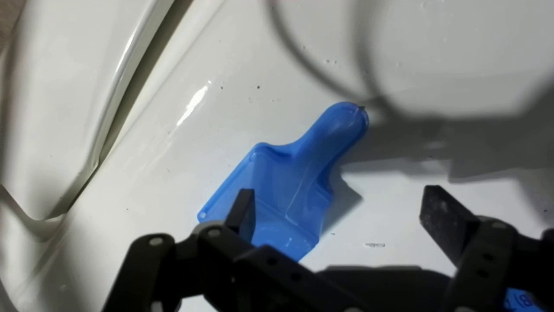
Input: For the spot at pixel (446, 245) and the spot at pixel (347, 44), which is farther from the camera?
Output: the spot at pixel (347, 44)
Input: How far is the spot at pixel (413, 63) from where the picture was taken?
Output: 6.4in
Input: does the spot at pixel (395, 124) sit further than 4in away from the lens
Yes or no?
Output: yes
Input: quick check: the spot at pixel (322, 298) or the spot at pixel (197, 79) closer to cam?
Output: the spot at pixel (322, 298)
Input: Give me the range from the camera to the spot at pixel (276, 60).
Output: 6.6in
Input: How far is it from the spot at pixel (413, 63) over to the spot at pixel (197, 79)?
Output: 4.5in
